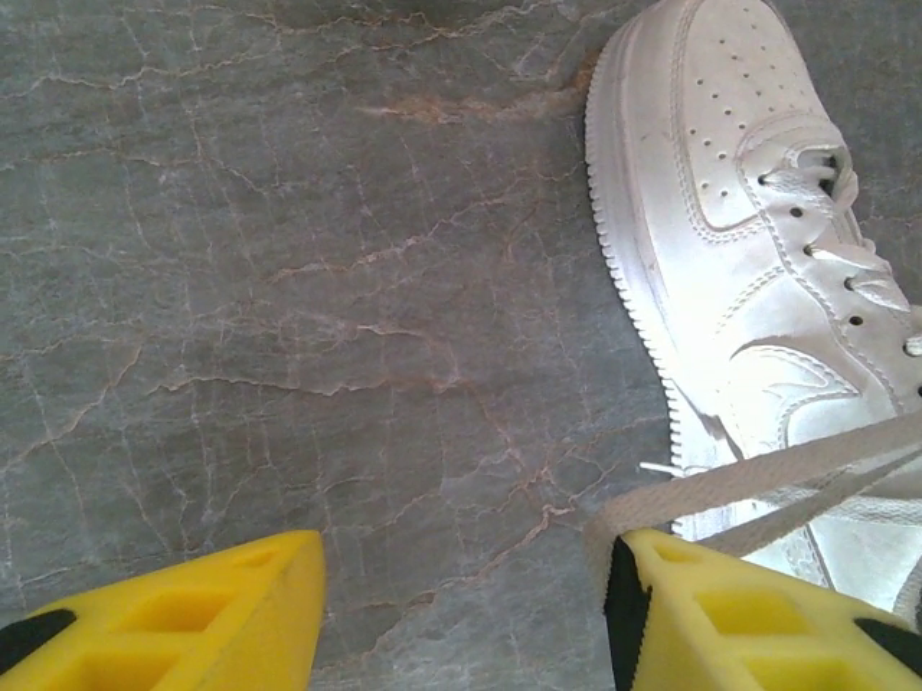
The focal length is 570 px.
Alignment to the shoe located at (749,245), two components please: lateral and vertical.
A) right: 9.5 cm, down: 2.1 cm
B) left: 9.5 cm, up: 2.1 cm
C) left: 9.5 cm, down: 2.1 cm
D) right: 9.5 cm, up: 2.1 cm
D)
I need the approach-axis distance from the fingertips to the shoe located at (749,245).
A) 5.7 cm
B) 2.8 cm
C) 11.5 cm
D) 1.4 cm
C)
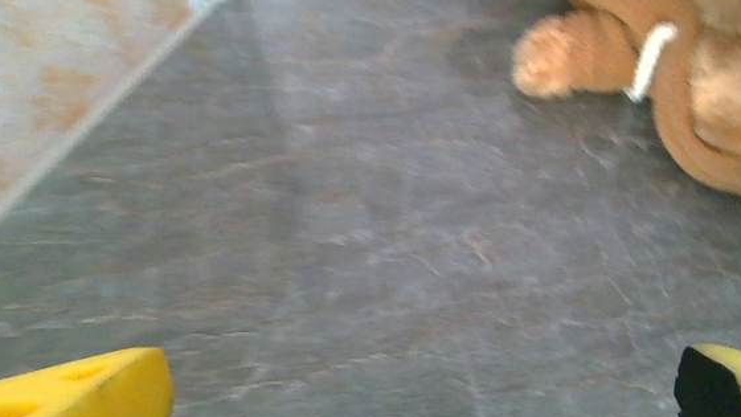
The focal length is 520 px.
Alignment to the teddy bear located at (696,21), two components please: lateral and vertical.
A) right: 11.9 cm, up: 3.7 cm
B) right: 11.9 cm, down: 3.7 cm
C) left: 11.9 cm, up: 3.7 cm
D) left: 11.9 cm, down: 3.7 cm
A)
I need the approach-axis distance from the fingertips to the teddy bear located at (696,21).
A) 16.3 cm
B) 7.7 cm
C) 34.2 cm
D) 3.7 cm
A)
